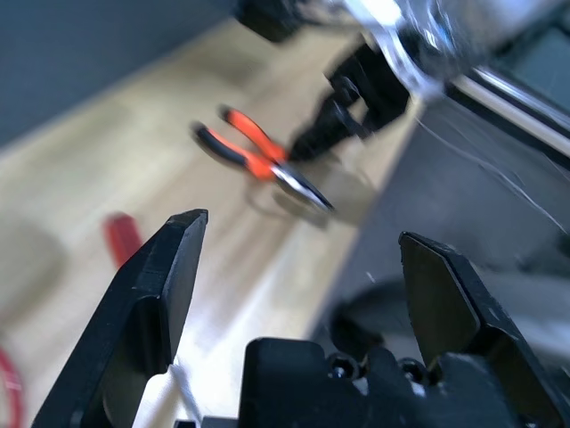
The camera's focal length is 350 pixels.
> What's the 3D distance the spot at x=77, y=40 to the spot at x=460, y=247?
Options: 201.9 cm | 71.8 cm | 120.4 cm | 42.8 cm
120.4 cm
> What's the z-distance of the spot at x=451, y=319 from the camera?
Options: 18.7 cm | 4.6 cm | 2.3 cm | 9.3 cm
9.3 cm
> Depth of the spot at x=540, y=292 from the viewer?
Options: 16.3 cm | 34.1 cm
34.1 cm
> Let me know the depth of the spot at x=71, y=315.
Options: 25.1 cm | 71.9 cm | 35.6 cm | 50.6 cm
25.1 cm
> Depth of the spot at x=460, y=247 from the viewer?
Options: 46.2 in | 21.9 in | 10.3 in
46.2 in
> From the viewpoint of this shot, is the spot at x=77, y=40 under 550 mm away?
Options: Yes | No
Yes
